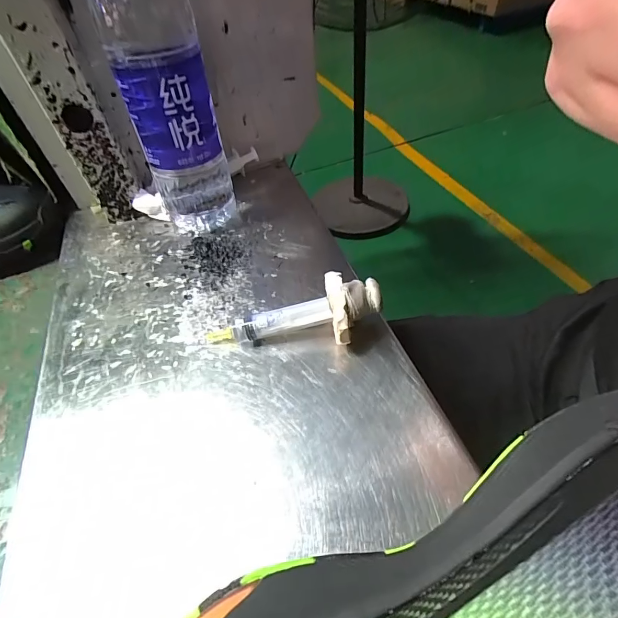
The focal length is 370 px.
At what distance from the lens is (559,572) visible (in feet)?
0.270

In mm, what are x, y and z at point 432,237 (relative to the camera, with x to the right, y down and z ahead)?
(501, -292, 1525)

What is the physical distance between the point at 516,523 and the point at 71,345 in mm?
283

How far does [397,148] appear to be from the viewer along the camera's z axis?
6.684 ft

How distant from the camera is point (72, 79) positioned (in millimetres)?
278

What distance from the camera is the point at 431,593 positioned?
0.313 feet

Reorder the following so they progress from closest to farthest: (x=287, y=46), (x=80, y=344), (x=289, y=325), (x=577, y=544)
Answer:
(x=577, y=544) → (x=289, y=325) → (x=80, y=344) → (x=287, y=46)

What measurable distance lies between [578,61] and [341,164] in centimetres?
205.9

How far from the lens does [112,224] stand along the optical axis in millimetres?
364

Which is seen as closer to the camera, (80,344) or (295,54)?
(80,344)

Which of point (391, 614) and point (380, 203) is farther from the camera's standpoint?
point (380, 203)

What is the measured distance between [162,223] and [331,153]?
1830mm

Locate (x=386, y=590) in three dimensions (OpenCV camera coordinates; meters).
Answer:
(0.021, 0.078, 0.102)

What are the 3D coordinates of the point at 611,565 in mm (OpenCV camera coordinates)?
(65, 55, 79)

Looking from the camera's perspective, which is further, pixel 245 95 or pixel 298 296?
pixel 245 95

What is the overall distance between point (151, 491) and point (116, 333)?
0.117 m

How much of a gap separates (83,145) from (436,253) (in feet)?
4.471

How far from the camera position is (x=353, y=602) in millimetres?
100

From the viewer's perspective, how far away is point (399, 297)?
1.367 meters

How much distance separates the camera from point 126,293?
29.7cm

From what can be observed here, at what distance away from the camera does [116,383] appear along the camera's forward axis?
0.247m

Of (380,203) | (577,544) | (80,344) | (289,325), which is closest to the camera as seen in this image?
(577,544)
